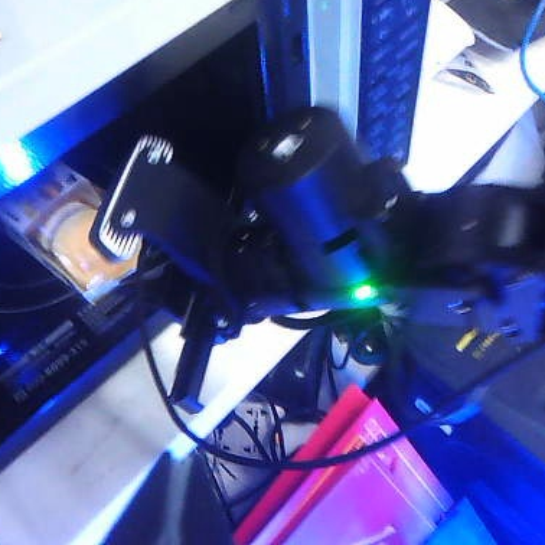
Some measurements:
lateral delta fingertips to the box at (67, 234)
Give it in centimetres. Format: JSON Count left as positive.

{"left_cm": 12.1}

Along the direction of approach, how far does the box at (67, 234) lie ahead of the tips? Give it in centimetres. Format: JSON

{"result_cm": 33.2}

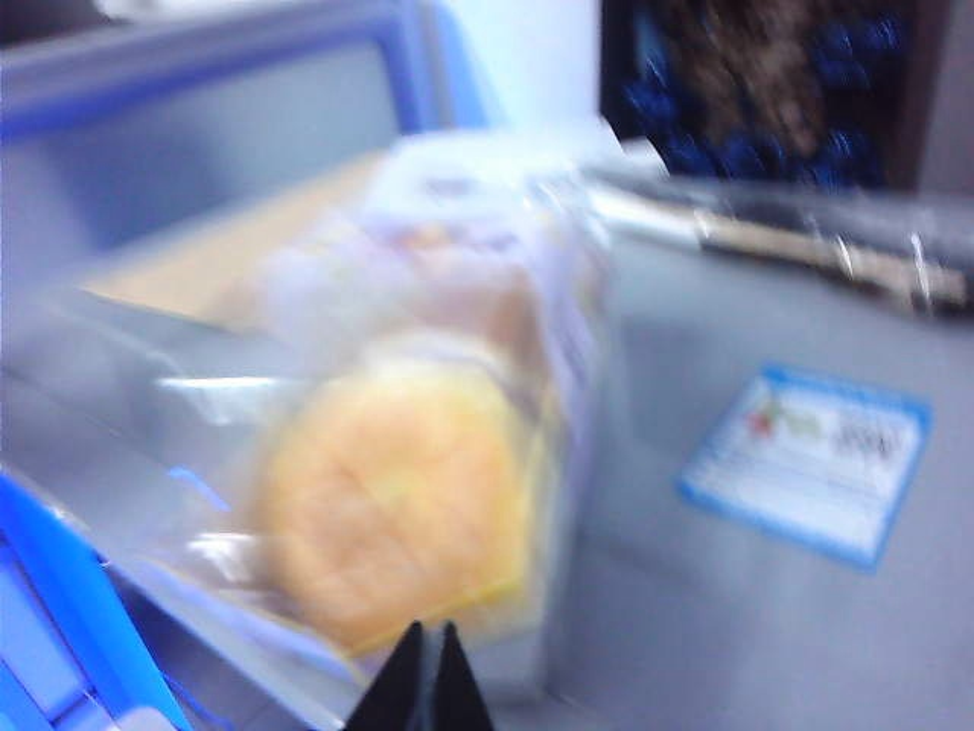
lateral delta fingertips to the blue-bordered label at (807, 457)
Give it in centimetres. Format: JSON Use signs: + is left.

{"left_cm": -8.7}

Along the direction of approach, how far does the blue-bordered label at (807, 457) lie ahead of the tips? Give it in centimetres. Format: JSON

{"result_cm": 7.9}

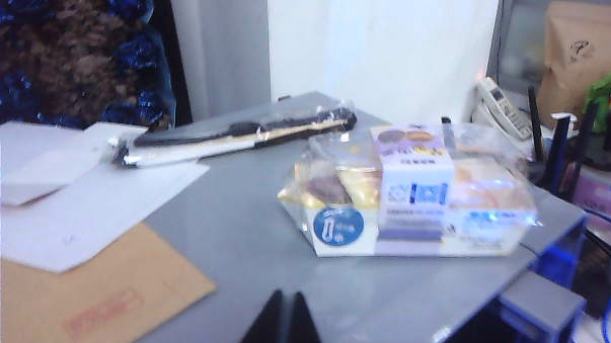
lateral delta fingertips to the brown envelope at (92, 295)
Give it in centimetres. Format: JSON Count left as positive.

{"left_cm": 12.0}

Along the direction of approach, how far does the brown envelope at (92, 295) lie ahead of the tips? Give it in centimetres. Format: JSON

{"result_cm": 10.3}

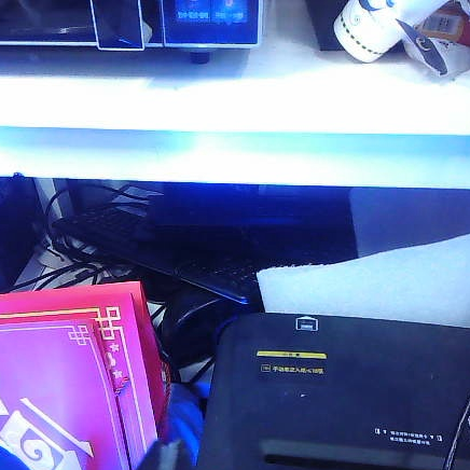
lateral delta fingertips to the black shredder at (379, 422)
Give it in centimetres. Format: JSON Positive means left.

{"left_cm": -14.2}

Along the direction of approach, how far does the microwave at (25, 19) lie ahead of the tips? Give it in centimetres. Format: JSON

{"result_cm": 40.6}

